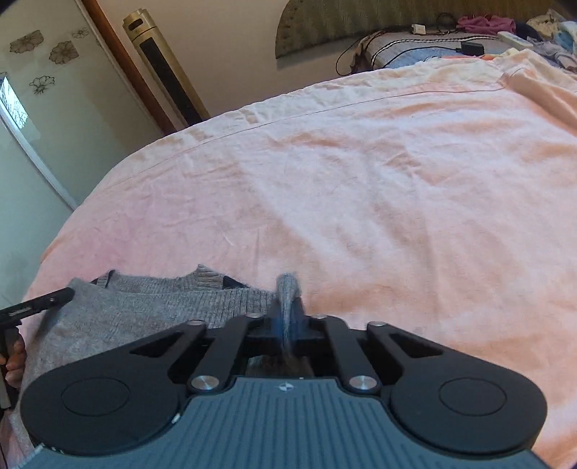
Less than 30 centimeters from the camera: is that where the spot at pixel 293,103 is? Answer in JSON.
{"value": false}

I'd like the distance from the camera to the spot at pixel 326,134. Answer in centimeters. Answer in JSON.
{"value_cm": 28.8}

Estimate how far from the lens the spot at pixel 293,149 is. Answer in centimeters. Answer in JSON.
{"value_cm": 29.4}

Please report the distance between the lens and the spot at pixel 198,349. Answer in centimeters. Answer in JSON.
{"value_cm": 7.7}

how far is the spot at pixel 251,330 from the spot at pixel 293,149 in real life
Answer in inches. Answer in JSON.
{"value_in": 9.6}

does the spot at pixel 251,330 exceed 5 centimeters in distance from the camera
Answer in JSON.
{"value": true}

